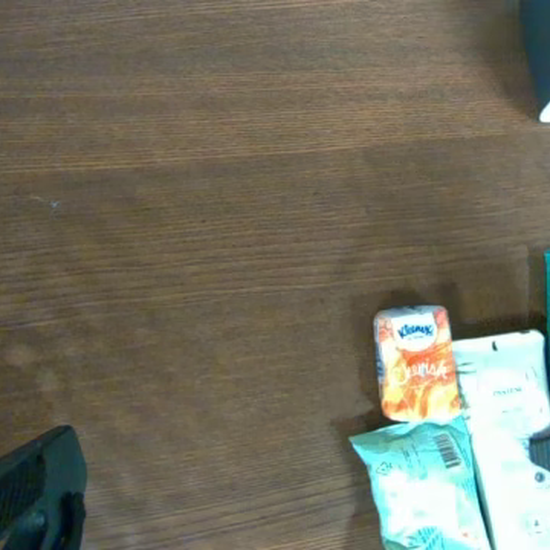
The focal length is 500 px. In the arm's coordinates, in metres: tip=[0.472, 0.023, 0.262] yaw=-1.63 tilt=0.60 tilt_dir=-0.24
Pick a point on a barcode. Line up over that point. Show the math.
Barcode: pixel (446, 448)
Going straight down, the gripper lands at: (284, 371)
Gap right in the image: about 0.112 m
Gap up in the image: about -0.051 m
Image right, in the arm's axes = (cos(yaw), sin(yaw)) = (cos(-1.63), sin(-1.63)) = (-0.059, -0.998)
Image up, in the arm's axes = (-sin(yaw), cos(yaw)) = (0.998, -0.059)
Move = gap right * image right + gap up * image up = 0.112 * (-0.059, -0.998) + (-0.051) * (0.998, -0.059) = (-0.058, -0.109) m
Target = tip + move = (0.472, 0.023) + (-0.058, -0.109) = (0.414, -0.086) m
Length of the move = sqrt((-0.058)^2 + (-0.109)^2) = 0.123 m
Lined up before moving (within 0.02 m)? 0.123 >= 0.02, so no
